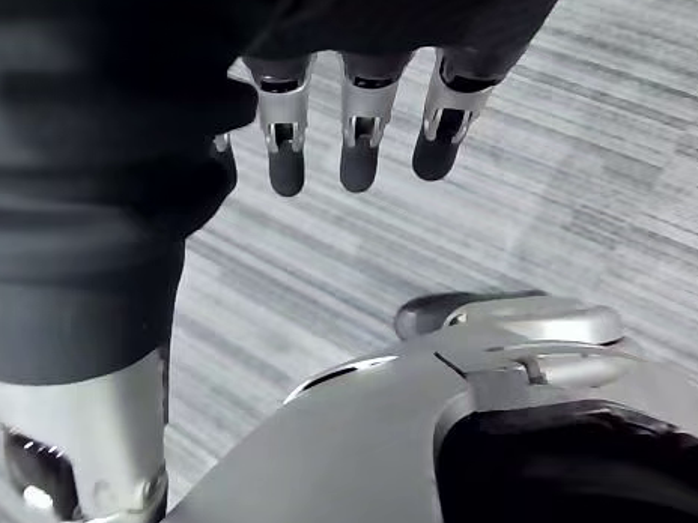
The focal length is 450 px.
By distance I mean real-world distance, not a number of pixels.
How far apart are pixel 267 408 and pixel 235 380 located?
5.8 centimetres

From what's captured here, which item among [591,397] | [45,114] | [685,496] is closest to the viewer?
[45,114]

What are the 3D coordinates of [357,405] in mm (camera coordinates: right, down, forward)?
(2, 41, 130)

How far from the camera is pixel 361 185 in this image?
0.20m

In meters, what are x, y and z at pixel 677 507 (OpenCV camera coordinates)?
(0.088, 0.066, 0.128)

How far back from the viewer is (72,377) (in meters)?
0.06

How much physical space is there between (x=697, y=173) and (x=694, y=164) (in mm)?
10

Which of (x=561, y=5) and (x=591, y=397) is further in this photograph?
(x=561, y=5)

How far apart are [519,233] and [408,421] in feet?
1.58

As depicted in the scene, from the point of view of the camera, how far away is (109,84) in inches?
1.75

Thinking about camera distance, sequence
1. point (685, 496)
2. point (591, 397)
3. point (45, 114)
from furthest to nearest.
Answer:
point (591, 397) > point (685, 496) > point (45, 114)

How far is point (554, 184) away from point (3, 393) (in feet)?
1.91

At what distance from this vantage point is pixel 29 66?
1.60 inches

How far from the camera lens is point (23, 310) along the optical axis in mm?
53

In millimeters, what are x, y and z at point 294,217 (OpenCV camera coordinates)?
(-74, -59, 606)

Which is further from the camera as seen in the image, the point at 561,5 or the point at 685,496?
the point at 561,5

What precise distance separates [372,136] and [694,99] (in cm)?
52.8

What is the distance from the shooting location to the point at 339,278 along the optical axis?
59.3cm

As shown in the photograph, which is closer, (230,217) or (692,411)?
(692,411)

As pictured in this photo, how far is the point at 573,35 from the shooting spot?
559 mm

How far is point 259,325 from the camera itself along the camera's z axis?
611 millimetres

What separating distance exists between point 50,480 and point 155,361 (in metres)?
0.02

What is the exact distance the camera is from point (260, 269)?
0.61 meters
